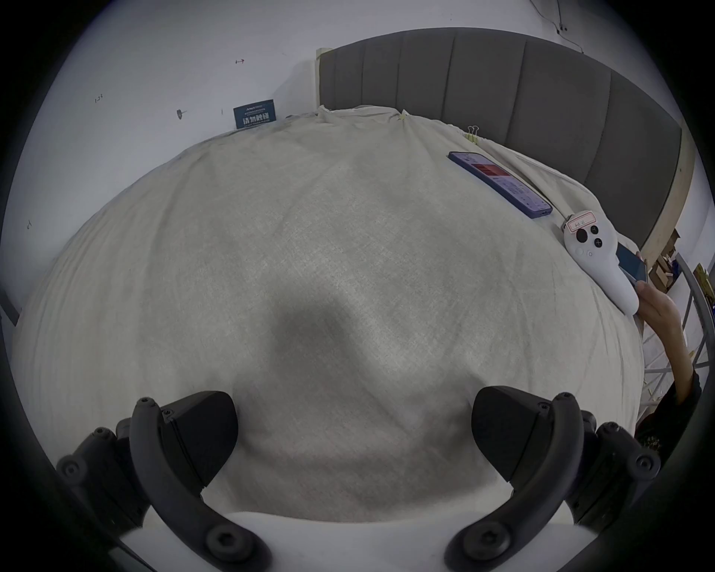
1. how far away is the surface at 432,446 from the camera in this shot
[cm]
6.6cm.
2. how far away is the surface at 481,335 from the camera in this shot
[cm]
9.7cm.
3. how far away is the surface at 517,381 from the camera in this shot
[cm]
8.0cm.
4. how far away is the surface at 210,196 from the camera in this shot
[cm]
18.4cm.
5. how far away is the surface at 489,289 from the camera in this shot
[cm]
11.5cm.
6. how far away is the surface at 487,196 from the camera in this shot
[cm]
19.3cm.
